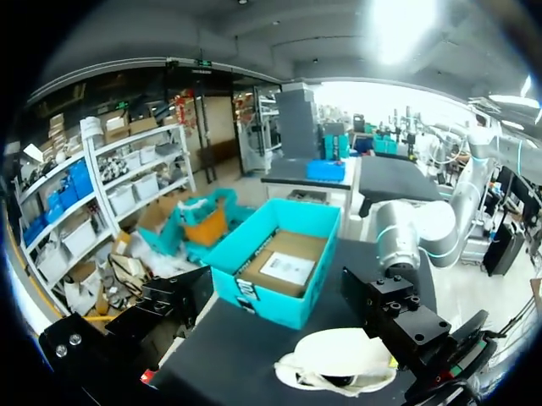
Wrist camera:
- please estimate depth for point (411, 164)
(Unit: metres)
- 1.626 metres
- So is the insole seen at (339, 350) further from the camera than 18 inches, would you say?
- no
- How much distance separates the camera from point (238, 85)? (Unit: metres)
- 3.506 metres
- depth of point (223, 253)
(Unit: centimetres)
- 50.5 centimetres
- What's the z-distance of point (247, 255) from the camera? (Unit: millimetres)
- 610 millimetres
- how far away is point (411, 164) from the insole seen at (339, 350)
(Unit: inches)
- 86.6 inches
